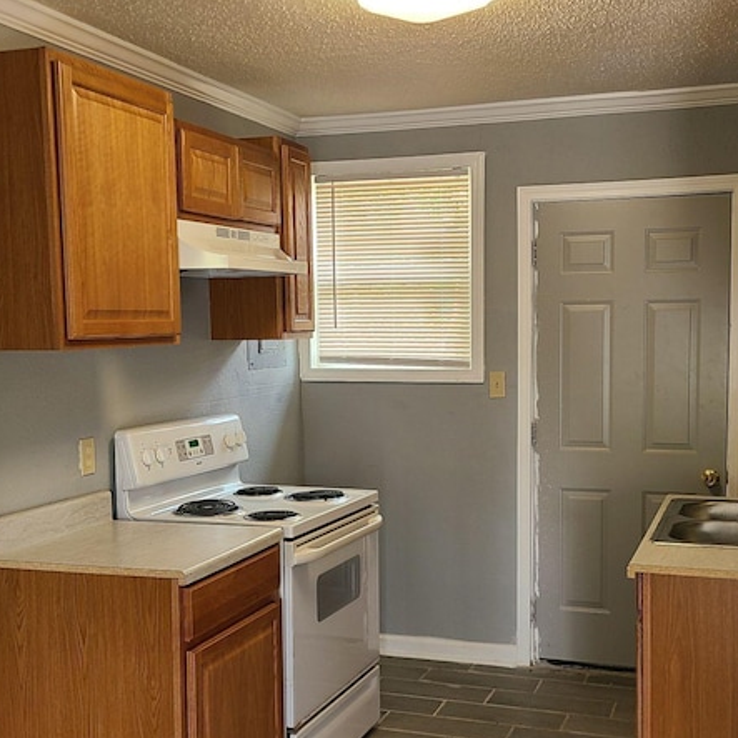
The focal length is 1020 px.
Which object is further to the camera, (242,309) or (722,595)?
(242,309)

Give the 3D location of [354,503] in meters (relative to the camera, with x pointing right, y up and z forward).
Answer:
(-0.05, -0.47, 3.55)

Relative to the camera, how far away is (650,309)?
4098 millimetres

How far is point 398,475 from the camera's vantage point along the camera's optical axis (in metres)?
4.54

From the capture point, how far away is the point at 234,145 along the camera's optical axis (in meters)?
3.57

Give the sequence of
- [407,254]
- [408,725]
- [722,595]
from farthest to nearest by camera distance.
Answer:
[407,254] → [408,725] → [722,595]

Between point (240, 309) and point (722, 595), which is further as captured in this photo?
point (240, 309)

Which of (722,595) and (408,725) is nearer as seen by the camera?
(722,595)

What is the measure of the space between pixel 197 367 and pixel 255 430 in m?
0.54

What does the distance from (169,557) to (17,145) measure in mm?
1110

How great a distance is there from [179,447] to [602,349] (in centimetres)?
178

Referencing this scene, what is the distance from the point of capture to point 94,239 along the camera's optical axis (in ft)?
8.80

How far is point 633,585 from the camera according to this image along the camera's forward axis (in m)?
4.18

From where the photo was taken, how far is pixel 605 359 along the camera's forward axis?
4179mm

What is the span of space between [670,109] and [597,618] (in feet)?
6.92

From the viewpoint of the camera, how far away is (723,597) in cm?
258

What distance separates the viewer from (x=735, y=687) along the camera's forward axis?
258 centimetres

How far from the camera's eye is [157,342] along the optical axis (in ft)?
9.85

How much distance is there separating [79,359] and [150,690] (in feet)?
3.56

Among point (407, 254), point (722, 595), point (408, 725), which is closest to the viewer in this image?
point (722, 595)

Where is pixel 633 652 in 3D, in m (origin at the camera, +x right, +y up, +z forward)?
(1.10, -1.18, 4.18)

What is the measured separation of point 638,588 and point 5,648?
1.70 metres

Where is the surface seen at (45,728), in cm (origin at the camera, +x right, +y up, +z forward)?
(-84, -94, 266)
